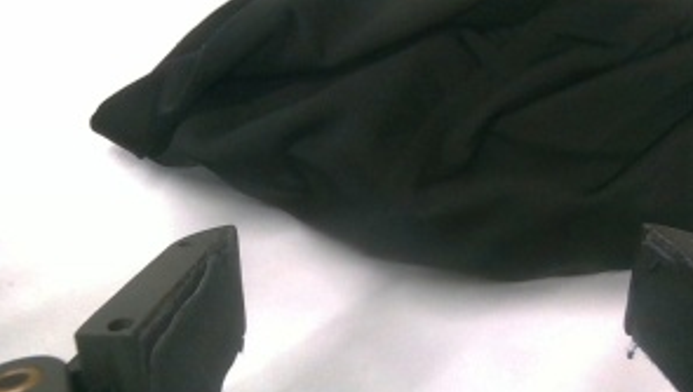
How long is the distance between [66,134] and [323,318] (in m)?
0.10

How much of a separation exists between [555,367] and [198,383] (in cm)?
9.5

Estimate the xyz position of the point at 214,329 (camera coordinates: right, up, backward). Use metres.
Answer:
(-0.021, -0.022, -0.084)

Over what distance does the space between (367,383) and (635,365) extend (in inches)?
2.87

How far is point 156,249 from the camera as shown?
0.15 metres

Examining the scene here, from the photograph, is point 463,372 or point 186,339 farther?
point 463,372

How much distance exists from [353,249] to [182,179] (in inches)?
2.36

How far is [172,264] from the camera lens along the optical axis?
0.269ft

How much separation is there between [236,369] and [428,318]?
52 millimetres

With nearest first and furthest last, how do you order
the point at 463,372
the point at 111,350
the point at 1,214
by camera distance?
the point at 111,350, the point at 463,372, the point at 1,214

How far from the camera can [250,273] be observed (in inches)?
5.65

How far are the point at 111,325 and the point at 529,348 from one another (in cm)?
10.6

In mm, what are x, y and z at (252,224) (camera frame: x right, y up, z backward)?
(-26, -8, -147)

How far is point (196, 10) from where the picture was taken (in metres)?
0.20

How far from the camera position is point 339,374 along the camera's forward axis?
0.13 meters

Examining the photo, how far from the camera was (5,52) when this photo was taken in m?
0.19

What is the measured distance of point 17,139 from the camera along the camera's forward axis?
0.550ft

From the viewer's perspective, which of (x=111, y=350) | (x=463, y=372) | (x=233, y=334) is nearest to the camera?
(x=111, y=350)

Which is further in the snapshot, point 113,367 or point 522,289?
point 522,289

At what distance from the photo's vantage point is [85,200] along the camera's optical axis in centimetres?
15.5

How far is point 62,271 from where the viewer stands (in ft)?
0.47

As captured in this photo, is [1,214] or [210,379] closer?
[210,379]

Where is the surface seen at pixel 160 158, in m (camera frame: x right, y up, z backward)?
(-0.057, 0.011, -0.163)
